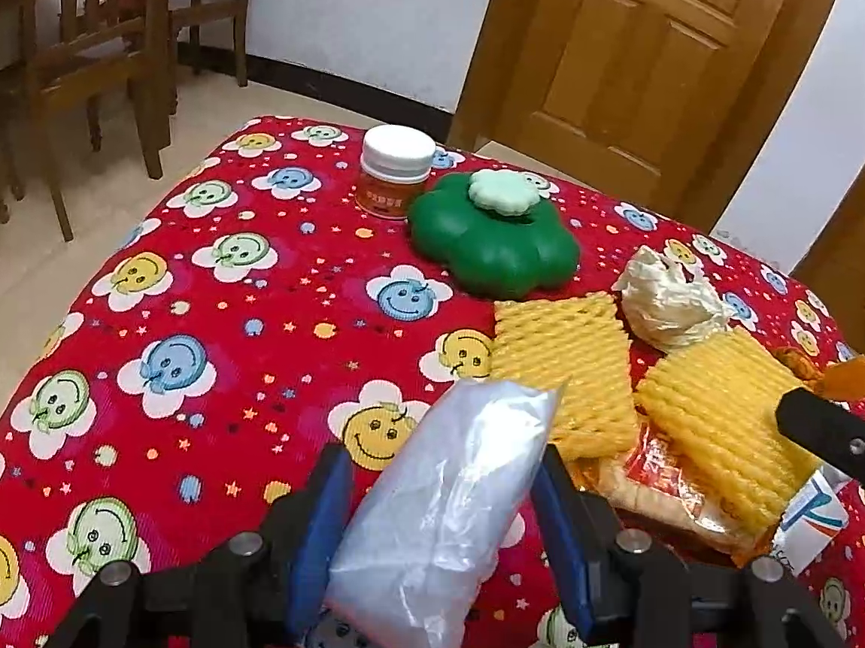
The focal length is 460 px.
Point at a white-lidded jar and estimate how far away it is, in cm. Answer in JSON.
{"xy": [397, 171], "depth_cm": 23.3}
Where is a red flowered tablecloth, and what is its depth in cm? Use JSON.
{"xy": [189, 381], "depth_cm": 15.5}
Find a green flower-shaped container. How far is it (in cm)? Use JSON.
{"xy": [497, 238], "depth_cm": 22.5}
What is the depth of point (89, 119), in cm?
105.2
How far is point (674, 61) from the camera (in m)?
1.240
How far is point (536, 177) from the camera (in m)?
0.333
